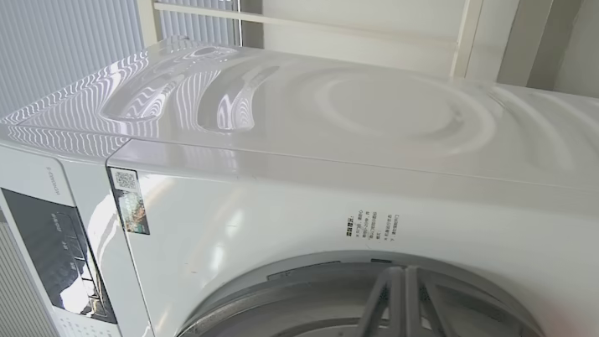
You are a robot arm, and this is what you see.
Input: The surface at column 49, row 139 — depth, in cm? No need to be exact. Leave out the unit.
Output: 44
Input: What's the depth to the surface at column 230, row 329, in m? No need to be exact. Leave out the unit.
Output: 0.43
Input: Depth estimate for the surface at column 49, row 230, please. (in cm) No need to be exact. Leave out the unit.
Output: 45
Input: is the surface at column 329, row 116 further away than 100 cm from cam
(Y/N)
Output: N.
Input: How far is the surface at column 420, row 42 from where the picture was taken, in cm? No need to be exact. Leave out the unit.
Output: 127
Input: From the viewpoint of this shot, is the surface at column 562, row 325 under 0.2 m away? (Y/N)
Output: N.
